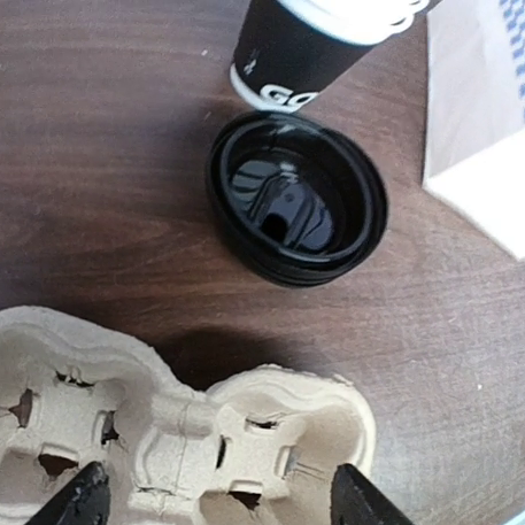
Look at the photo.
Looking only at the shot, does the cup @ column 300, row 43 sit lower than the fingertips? no
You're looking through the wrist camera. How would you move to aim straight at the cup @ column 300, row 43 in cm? 4.2 right, 13.2 up
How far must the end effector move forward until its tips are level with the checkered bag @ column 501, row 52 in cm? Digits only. 20.1
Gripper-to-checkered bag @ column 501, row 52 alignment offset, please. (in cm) 21.8 right, 16.6 up
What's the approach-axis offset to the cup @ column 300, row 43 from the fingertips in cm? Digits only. 15.0
